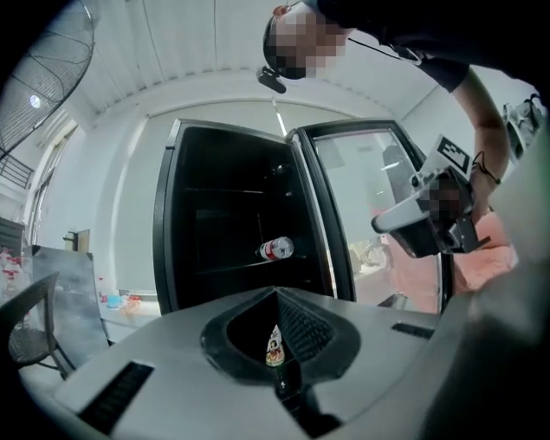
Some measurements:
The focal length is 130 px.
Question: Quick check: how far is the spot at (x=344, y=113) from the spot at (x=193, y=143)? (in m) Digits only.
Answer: 2.46

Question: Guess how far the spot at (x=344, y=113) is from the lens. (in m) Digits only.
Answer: 1.64

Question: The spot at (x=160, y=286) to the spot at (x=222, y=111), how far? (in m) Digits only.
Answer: 1.92

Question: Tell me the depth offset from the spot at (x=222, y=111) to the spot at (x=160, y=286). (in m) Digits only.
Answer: -1.13

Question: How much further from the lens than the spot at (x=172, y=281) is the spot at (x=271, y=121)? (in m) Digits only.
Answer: 1.17

